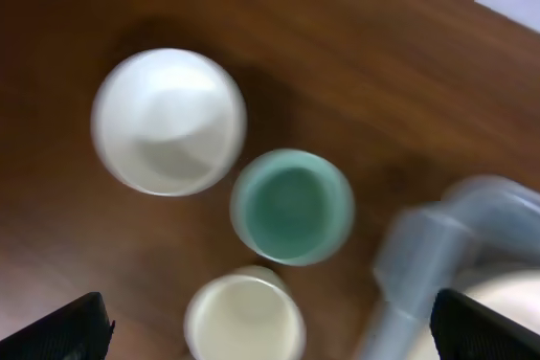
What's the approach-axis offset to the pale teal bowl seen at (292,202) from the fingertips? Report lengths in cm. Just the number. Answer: 20.8
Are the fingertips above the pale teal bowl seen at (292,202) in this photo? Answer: no
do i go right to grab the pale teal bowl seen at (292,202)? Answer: yes
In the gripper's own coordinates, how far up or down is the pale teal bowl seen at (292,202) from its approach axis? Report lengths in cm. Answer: down 7.8
